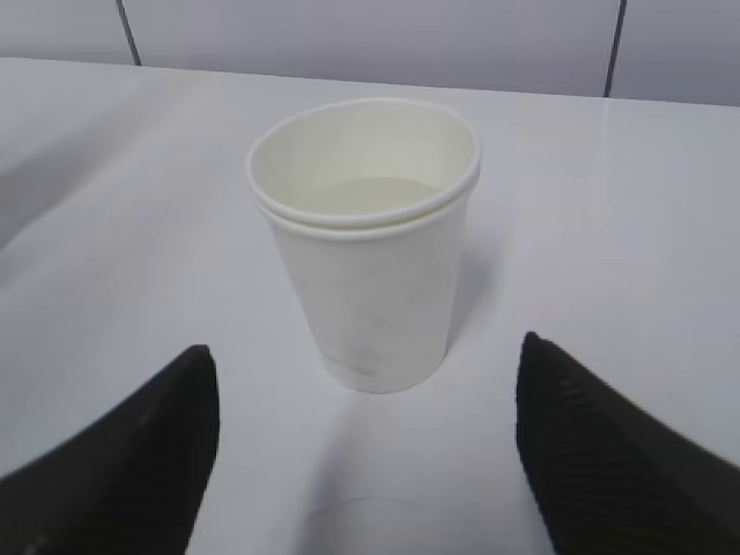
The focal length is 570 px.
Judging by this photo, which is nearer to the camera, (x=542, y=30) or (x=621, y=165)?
(x=621, y=165)

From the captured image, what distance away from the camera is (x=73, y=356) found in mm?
238

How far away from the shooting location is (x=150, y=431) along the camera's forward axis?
3.45 inches

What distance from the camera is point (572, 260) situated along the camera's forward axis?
0.847 ft

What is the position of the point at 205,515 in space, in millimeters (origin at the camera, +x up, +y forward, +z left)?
(-81, 178, 52)

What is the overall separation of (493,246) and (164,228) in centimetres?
17.5

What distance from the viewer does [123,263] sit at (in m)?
0.288

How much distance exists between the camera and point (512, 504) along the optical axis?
0.172 meters

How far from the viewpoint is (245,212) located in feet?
1.032

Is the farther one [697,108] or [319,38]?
[319,38]

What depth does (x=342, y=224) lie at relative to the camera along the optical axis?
0.151 metres

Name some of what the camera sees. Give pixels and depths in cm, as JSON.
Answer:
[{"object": "cup", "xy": [368, 272], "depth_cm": 16.4}]

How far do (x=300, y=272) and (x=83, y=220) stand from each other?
20.5 cm

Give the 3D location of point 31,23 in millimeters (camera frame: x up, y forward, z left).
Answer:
(218, 533, 318)

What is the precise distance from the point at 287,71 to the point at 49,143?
194mm

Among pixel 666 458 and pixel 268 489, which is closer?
pixel 666 458

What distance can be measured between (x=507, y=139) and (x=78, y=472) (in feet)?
1.056

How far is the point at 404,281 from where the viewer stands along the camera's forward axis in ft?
0.563
